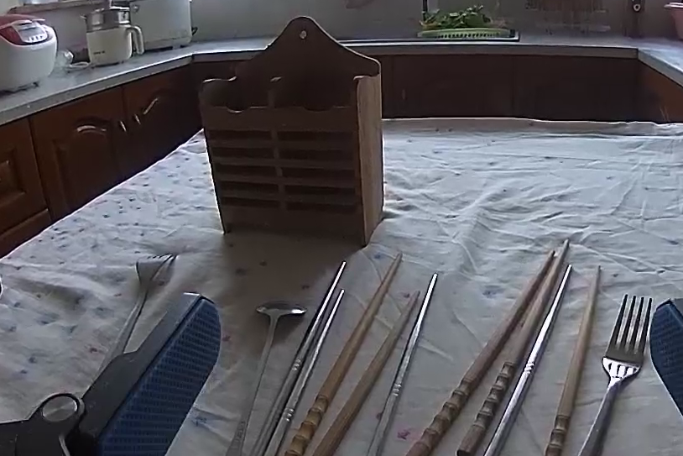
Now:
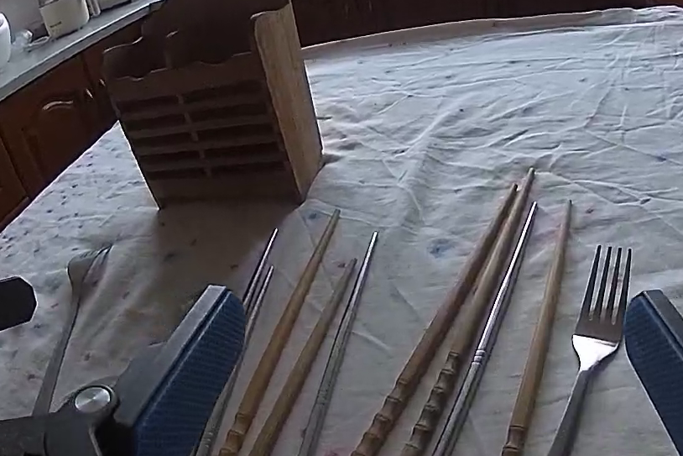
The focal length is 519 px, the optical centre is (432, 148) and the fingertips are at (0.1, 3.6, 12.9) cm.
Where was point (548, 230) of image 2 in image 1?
[581, 286]
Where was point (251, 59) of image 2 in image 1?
[349, 112]
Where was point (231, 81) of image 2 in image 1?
[326, 128]
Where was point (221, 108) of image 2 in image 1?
[310, 150]
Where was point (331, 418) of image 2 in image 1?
[402, 406]
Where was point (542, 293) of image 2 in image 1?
[578, 329]
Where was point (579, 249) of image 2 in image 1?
[606, 301]
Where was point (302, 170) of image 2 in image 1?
[369, 218]
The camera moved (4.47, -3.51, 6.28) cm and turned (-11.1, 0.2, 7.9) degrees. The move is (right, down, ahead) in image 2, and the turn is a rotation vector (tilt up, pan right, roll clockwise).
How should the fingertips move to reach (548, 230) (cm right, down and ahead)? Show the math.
Match in image 1: (581, 286)
Lens distortion: too large to triangulate
Depth by eye: about 30.3 cm
Right of the camera: about 7.0 cm
Down from the camera: about 4.9 cm
From the fingertips = (right, down, depth) - fingertips = (7.0, 4.9, 30.3) - (0.1, 3.6, 12.9) = (6.9, 1.3, 17.4) cm
Between the fingers? no
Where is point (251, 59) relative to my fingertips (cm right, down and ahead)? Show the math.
Match in image 1: (349, 112)
Lens distortion: too large to triangulate
Depth by eye: about 32.1 cm
Right of the camera: about -11.9 cm
Down from the camera: about -5.8 cm
From the fingertips = (right, down, depth) - fingertips = (-11.9, -5.8, 32.1) - (0.1, 3.6, 12.9) = (-12.0, -9.4, 19.2) cm
Between the fingers? no
